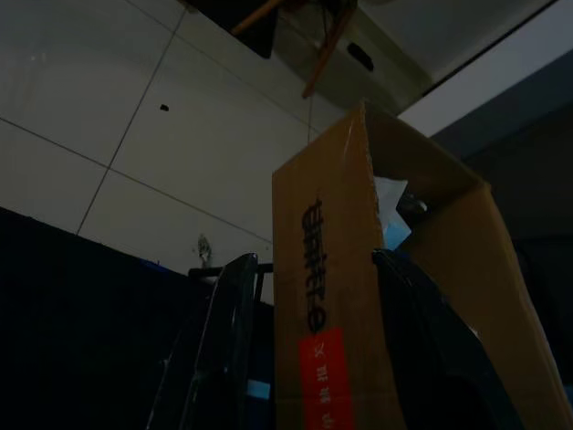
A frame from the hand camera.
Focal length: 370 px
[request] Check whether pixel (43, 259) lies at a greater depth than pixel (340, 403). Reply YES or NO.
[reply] YES
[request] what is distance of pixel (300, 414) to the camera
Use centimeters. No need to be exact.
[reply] 37 cm
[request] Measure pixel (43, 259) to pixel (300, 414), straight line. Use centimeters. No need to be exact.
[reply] 59 cm
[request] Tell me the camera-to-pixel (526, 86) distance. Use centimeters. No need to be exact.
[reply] 81 cm
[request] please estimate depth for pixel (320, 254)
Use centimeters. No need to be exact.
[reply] 41 cm
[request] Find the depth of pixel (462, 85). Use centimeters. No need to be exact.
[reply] 91 cm
